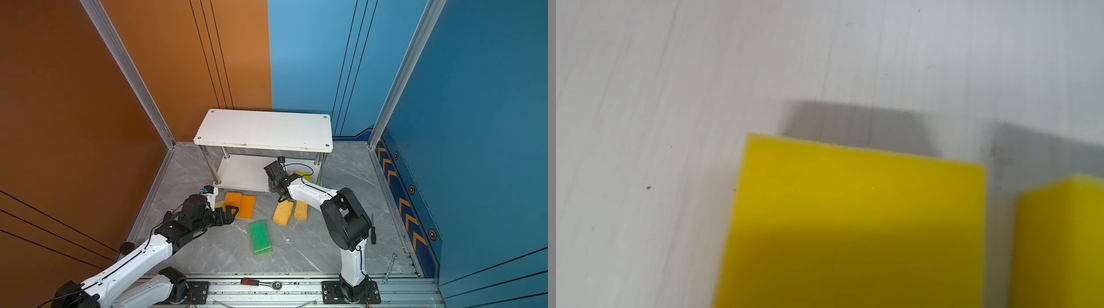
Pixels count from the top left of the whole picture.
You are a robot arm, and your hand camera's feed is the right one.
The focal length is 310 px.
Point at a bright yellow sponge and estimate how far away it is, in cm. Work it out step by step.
Position in the image: (852, 251)
Edges: (716, 289), (981, 294)
Size in pixels = √((981 − 716)² + (294 − 289)²) = 265 px
Actual size ≈ 7.1 cm
Depth = focal length × actual size / size in pixels = 310 × 7.1 / 265 = 8.3 cm
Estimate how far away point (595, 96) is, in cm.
12.2
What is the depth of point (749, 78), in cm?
12.5
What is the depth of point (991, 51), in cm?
13.0
